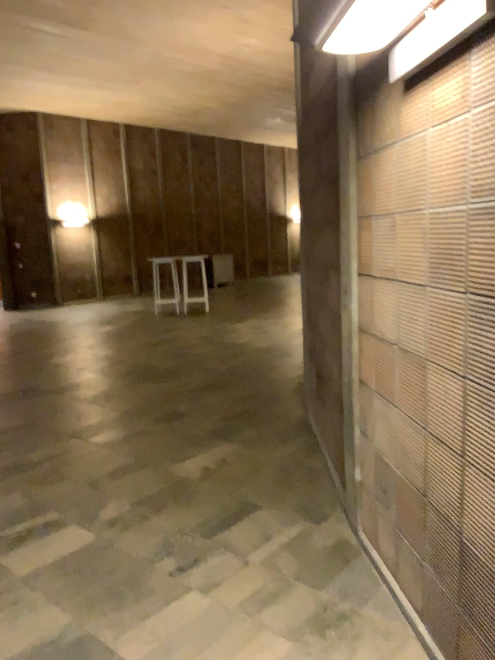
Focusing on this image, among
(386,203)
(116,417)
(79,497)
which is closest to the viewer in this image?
(386,203)

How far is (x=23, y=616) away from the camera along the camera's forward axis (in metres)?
2.30

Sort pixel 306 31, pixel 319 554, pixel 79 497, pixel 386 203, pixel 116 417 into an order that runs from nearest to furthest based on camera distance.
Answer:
pixel 306 31 < pixel 386 203 < pixel 319 554 < pixel 79 497 < pixel 116 417

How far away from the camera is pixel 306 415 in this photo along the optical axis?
446cm

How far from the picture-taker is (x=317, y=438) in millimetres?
4047

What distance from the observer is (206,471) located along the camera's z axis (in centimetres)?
363

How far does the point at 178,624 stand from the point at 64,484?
1.62m

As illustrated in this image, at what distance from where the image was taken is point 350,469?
2.85 meters

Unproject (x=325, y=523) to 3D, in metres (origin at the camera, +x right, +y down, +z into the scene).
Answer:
(0.40, 1.03, 2.91)

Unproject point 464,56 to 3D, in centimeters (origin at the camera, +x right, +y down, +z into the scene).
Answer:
(59, -75, 152)

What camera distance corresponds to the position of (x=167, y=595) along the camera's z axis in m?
2.38

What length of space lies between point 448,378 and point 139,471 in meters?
2.50

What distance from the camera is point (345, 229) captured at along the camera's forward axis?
2617mm

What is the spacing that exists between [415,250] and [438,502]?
86cm

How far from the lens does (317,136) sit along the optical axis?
368 cm

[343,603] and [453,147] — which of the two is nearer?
[453,147]

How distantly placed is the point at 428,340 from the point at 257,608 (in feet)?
4.31

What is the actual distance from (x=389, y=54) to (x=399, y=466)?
1.50m

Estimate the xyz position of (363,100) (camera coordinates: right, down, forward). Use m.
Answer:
(0.48, -0.96, 2.32)

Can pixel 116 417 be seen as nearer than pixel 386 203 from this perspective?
No

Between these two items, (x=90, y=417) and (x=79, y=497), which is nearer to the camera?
(x=79, y=497)

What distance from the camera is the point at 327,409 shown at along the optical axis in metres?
3.47

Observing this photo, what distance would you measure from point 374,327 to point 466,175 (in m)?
0.94
